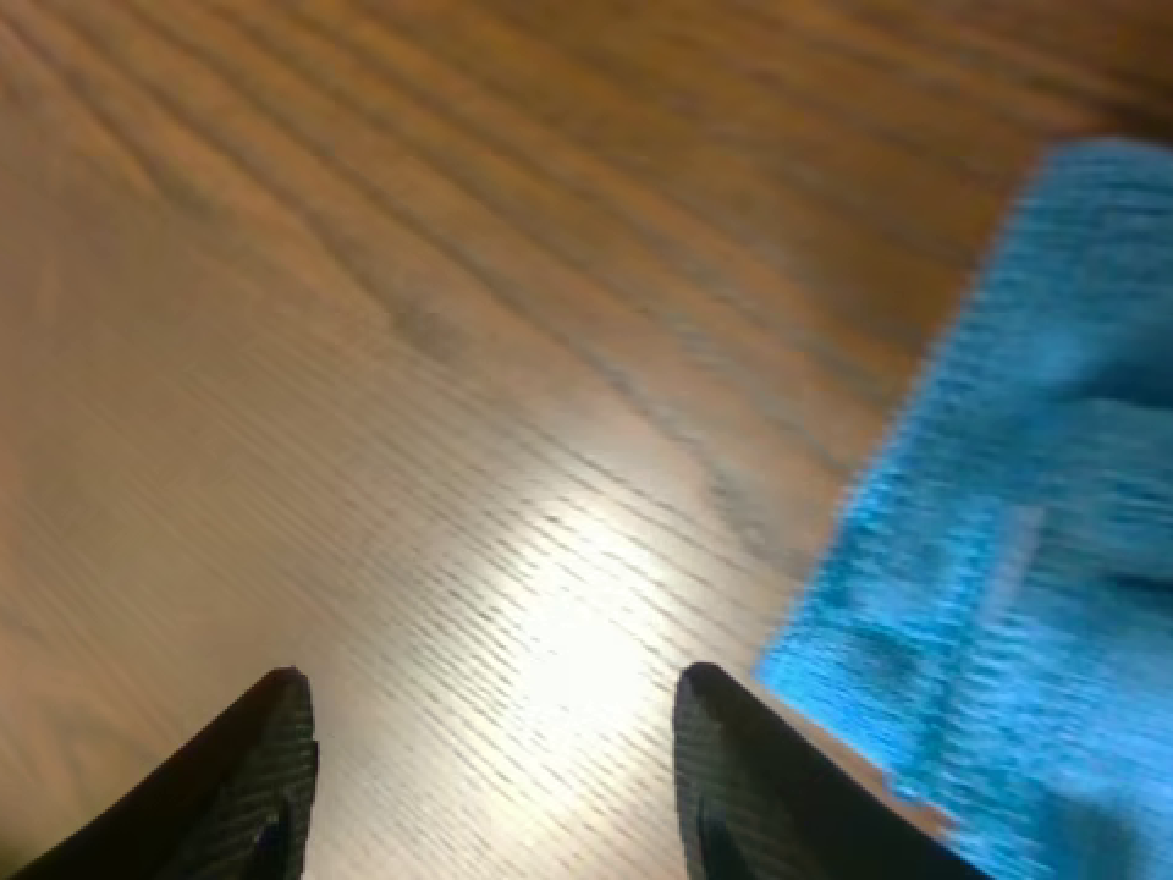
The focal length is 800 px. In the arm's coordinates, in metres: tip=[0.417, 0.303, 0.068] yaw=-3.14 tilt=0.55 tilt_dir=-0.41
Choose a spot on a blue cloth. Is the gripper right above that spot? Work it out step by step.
Blue cloth: at (1025, 480)
Where the gripper would land: (672, 538)
Gap right in the image ≈ 0.056 m
Gap up in the image ≈ 0.025 m
Image right, in the arm's axes = (cos(yaw), sin(yaw)) = (cos(-3.14), sin(-3.14)) = (-1.000, -0.002)
Image up, in the arm's axes = (-sin(yaw), cos(yaw)) = (0.002, -1.000)
Move = gap right × image right + gap up × image up = 0.056 × (-1.000, -0.002) + 0.025 × (0.002, -1.000) = (-0.056, -0.025) m
Goal = tip + move = (0.417, 0.303) + (-0.056, -0.025) = (0.361, 0.278) m
Distance to move = √((-0.056)² + (-0.025)²) = 0.061 m
Lined up (within 0.02 m)? 0.061 ≥ 0.02, so no
